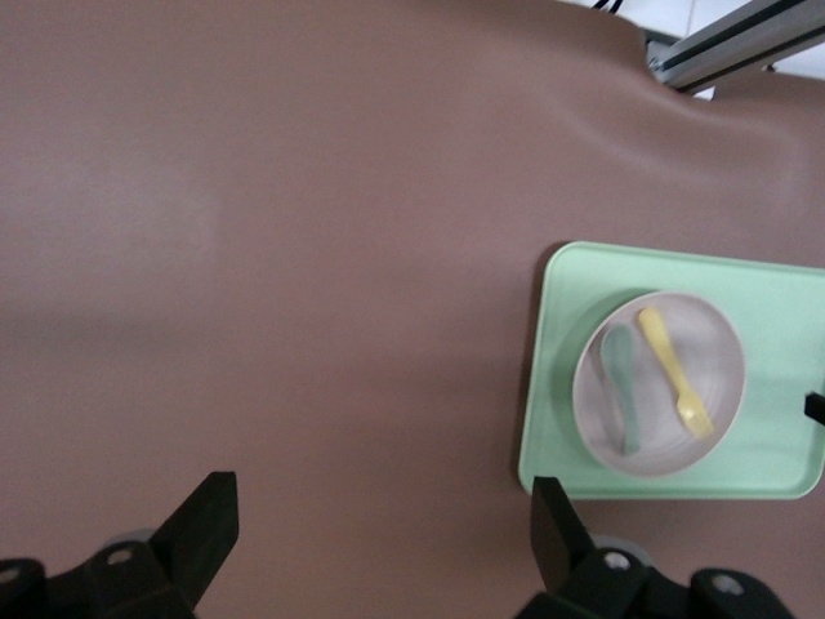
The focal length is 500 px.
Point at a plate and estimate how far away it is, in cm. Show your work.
Pixel: (703, 335)
Opposite edges: (658, 292), (658, 476)
Apparent span = 476 - 292 = 184 px
Physical span ≈ 19.4 cm
Distance from the camera = focal length × physical span / apparent span = 500 × 19.4 / 184 = 52.7 cm
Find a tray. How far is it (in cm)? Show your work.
Pixel: (768, 457)
Opposite edges: (667, 497), (695, 255)
Apparent span = √((695 - 667)² + (497 - 255)²) = 244 px
Physical span ≈ 26.7 cm
Distance from the camera = focal length × physical span / apparent span = 500 × 26.7 / 244 = 54.7 cm
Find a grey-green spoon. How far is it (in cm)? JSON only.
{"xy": [616, 342], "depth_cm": 50.5}
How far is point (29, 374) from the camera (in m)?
0.424
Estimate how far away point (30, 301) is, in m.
0.417
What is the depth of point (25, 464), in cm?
43.3
